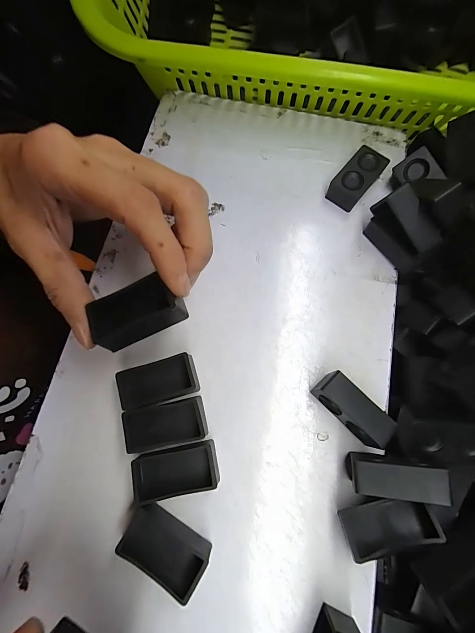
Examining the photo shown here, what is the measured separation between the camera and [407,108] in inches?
8.80

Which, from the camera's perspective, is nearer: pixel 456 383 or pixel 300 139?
pixel 456 383

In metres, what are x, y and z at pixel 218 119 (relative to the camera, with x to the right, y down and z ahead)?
(-0.015, -0.158, 0.238)

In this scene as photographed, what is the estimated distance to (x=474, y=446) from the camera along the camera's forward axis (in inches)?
5.97

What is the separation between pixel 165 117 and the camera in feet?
0.771

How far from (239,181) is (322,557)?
0.790 ft

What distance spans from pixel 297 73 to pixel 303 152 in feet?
0.167

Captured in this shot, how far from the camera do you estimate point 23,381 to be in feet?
0.780

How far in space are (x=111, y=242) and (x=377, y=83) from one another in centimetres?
20.2

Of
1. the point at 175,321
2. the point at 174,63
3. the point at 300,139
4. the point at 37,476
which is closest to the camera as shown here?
the point at 175,321

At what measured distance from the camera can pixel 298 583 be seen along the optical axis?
0.501ft

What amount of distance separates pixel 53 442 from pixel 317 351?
0.166m

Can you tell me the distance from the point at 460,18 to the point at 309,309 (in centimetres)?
28.1

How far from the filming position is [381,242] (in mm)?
202

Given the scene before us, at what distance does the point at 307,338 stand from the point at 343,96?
7.36 inches

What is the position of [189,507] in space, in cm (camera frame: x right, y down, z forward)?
(-2.6, 10.4, 16.1)

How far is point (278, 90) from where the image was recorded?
22.6 centimetres

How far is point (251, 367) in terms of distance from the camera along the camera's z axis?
0.604ft

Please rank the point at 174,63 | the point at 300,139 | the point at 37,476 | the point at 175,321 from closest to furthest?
the point at 175,321 → the point at 37,476 → the point at 174,63 → the point at 300,139

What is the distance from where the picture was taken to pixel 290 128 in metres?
0.238

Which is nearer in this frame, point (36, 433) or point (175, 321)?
point (175, 321)

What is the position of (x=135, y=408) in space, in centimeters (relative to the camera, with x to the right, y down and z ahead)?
(-5.5, 5.0, 16.0)

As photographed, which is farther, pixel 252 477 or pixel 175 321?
pixel 252 477
